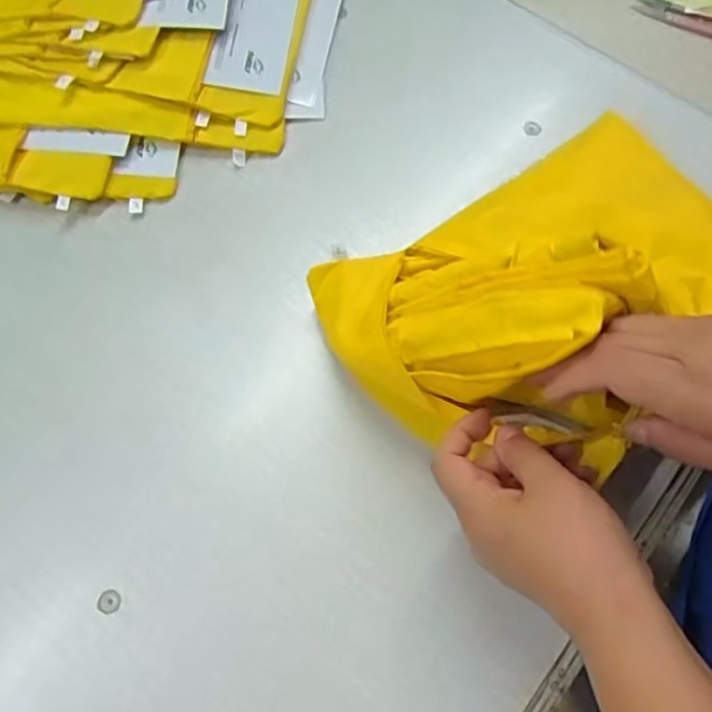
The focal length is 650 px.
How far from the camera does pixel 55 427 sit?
46.1 cm

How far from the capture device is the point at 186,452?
453 mm

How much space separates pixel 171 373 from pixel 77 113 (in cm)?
23.6

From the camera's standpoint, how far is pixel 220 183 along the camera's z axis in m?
0.536

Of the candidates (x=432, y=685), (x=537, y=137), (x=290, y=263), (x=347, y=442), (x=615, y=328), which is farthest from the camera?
(x=537, y=137)

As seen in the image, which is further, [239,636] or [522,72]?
[522,72]

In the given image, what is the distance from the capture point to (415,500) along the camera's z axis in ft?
1.430

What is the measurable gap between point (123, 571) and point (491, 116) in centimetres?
46.1

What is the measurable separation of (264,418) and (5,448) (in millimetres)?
180

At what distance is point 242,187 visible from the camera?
21.02 inches

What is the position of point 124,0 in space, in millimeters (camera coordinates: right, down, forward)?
(-195, -301, 555)

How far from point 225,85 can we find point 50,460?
332mm

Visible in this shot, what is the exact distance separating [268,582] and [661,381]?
10.73 inches

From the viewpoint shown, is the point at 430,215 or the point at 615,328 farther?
the point at 430,215

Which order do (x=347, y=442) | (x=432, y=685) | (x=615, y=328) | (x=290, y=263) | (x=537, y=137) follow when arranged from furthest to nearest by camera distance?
(x=537, y=137)
(x=290, y=263)
(x=347, y=442)
(x=432, y=685)
(x=615, y=328)

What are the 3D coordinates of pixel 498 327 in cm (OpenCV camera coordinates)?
(7.4, -1.5, 33.4)

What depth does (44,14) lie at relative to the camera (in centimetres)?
54.9

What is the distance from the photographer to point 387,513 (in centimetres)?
43.4

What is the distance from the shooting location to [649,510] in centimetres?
42.4

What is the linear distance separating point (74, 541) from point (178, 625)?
9.0 cm

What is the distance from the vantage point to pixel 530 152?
55.0cm

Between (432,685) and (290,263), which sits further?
(290,263)

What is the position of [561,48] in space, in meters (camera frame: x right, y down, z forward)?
(0.191, -0.286, 0.595)
